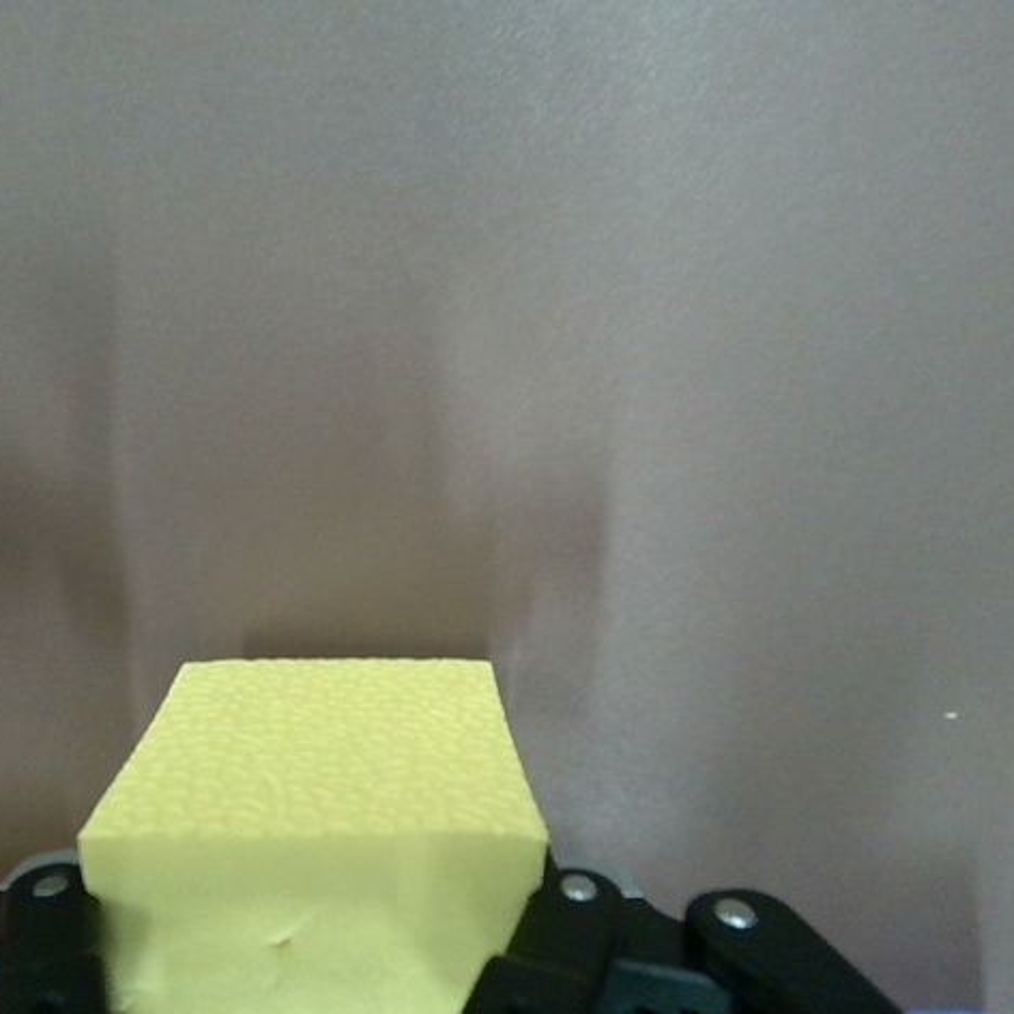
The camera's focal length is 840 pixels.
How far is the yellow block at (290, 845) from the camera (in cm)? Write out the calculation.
Real size ≈ 6.1 cm
Edges: (80, 845), (546, 845)
Size in the image = 546 - 80 = 466 px
Depth = focal length × real size / size in the image = 840 × 6.1 / 466 = 11.0 cm
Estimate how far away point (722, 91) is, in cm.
14.3
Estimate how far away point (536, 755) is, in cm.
17.2
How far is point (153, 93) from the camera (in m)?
0.147
